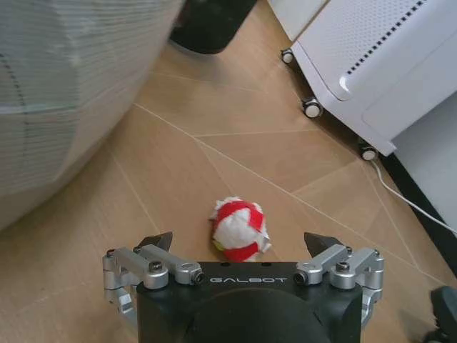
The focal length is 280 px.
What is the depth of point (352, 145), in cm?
102.1
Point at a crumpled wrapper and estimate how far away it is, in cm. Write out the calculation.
Location: (239, 229)
Edges: (211, 235), (265, 223)
Size in pixels = sqrt((265 - 211)^2 + (235 - 223)^2) = 55 px
True size: about 5.7 cm
Depth = focal length * true size / size in pixels = 280 * 5.7 / 55 = 29.0 cm
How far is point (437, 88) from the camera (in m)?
0.793
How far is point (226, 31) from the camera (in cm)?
58.2
